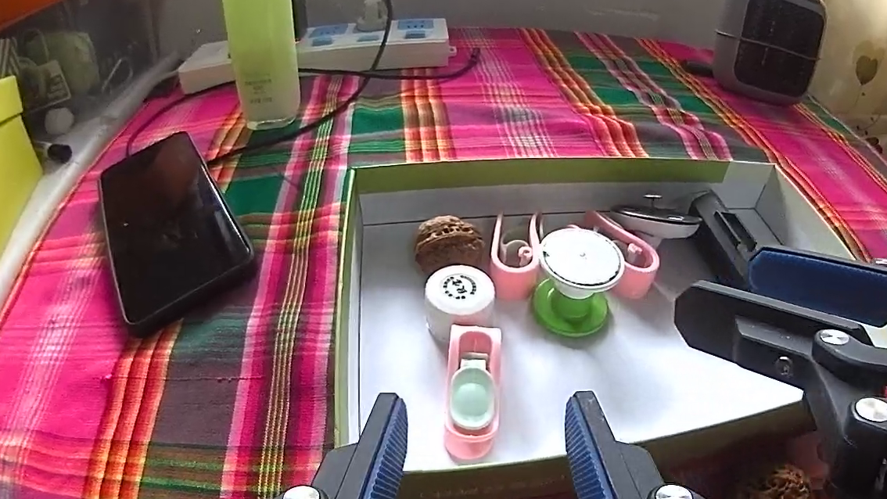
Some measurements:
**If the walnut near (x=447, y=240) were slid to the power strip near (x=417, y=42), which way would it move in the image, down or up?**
Up

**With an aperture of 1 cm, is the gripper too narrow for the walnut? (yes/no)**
Yes

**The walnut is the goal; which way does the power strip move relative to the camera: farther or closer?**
Closer

